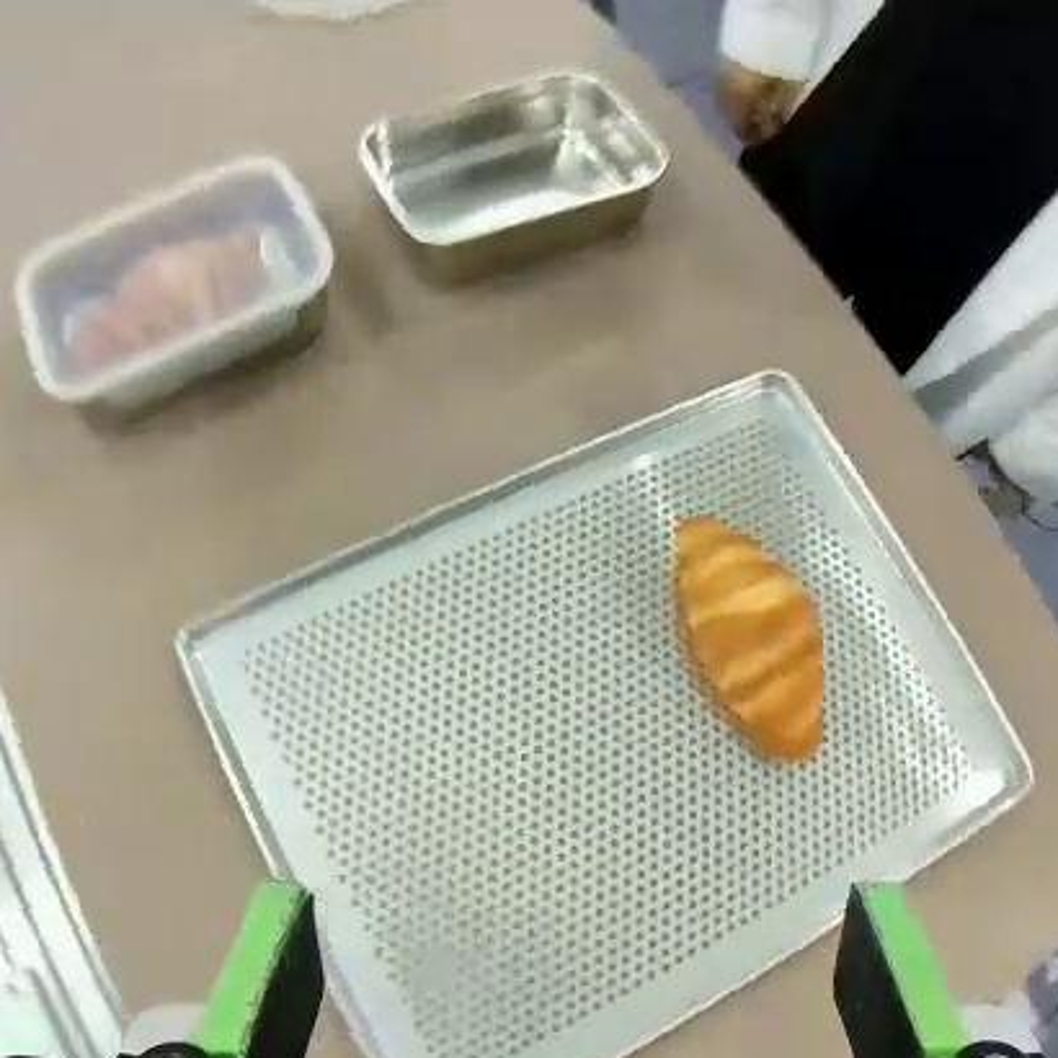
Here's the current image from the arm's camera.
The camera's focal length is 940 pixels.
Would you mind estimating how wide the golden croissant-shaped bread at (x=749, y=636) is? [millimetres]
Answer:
About 76 millimetres
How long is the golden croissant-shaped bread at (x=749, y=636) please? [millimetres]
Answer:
About 117 millimetres
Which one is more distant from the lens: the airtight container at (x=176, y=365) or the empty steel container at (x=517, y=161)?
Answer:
The empty steel container
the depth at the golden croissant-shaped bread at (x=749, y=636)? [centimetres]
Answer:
About 48.2 centimetres
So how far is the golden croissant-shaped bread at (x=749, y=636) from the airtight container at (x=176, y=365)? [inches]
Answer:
About 14.0 inches
